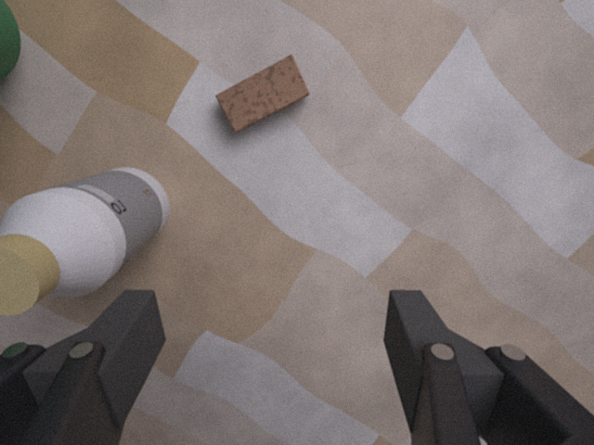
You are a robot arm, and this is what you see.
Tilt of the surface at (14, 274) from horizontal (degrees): 0°
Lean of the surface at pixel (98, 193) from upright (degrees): 0°
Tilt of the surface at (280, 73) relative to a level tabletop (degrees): 0°
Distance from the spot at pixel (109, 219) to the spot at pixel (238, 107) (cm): 10 centimetres
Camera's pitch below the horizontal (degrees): 73°
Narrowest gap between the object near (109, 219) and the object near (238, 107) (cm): 7 centimetres
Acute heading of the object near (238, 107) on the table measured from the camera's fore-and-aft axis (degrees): 69°
